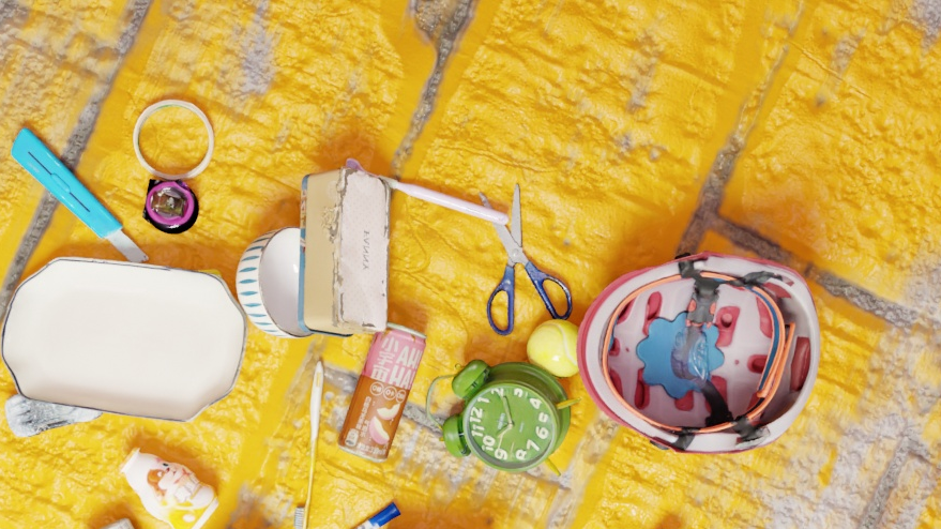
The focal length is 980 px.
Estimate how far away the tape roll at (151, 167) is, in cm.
106.0
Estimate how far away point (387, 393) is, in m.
1.035
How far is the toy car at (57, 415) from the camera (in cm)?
105.3
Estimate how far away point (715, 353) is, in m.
0.975
